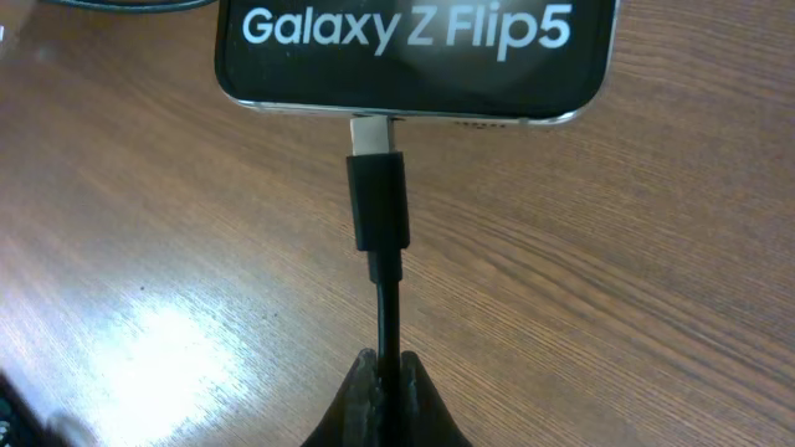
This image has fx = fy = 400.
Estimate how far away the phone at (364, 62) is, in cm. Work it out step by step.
True span ≈ 7.1 cm
Edges: (215, 62), (608, 62)
Span in pixels = 608 − 215 = 393 px
Distance = focal length × true span ÷ span in pixels = 400 × 7.1 ÷ 393 = 7.2 cm
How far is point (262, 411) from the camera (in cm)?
30.2
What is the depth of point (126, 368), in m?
0.359
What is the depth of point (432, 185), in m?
0.304
